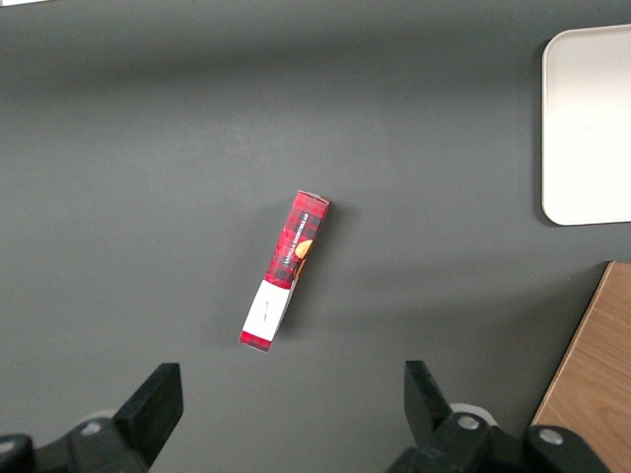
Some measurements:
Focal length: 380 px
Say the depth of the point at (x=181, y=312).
0.587 metres.

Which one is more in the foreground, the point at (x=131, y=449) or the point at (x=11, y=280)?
The point at (x=131, y=449).

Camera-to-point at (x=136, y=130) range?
0.552 metres.

